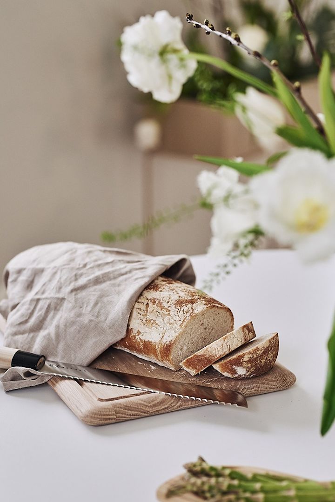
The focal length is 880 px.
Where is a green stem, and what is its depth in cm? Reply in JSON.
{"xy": [152, 224], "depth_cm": 72.3}
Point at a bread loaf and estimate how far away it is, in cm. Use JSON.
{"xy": [174, 322], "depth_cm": 105.4}
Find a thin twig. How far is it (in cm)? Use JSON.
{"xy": [264, 62], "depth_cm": 84.5}
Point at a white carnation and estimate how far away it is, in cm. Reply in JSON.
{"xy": [156, 56], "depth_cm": 90.6}
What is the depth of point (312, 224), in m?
0.638
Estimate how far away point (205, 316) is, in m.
1.070
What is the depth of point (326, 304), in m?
1.321
